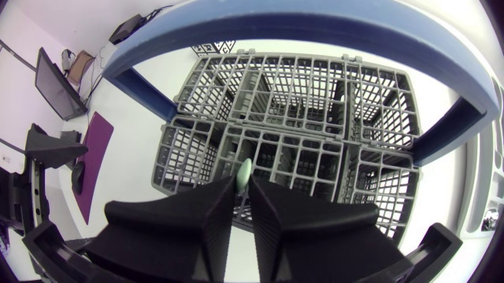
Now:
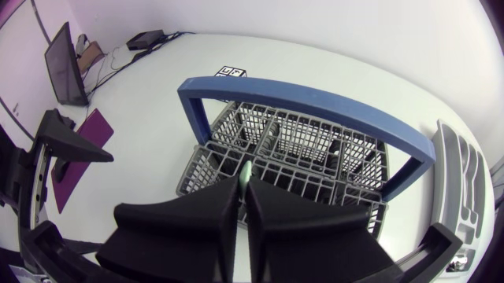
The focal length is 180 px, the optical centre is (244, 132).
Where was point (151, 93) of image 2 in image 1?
hidden
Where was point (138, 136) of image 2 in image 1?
[135, 124]
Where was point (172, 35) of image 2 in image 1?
[149, 15]
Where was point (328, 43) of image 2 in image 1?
out of view
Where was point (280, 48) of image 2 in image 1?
out of view
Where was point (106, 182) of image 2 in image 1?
[117, 181]
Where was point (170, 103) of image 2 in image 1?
[158, 80]
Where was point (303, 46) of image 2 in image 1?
out of view
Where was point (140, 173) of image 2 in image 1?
[143, 161]
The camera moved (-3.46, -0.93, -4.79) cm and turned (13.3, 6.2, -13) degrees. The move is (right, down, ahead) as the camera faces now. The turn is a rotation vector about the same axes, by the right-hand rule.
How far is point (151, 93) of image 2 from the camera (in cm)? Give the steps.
Same point in image 1: hidden, so can't triangulate
Depth by eye ~ 49.3 cm
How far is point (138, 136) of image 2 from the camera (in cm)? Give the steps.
Same point in image 1: (135, 124)
Lens distortion: too large to triangulate
Depth by eye ~ 39.5 cm
